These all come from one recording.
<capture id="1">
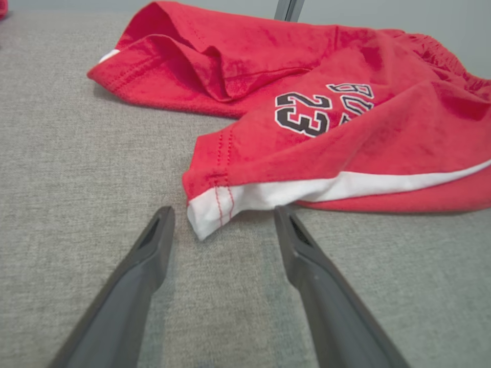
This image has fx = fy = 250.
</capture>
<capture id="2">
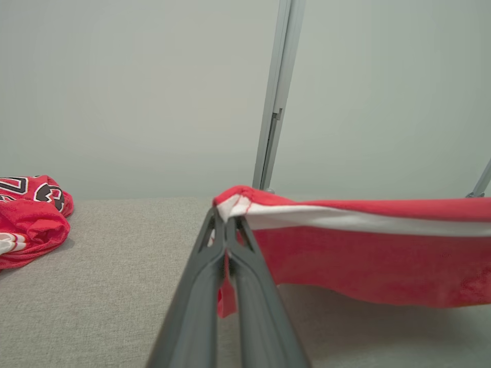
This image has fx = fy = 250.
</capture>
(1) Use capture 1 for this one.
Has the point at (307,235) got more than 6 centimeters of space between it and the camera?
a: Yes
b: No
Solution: a
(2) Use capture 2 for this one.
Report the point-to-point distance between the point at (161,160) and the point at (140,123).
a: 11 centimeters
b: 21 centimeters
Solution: a
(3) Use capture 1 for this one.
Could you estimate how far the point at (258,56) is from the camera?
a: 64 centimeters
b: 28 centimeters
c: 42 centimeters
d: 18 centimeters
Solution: d
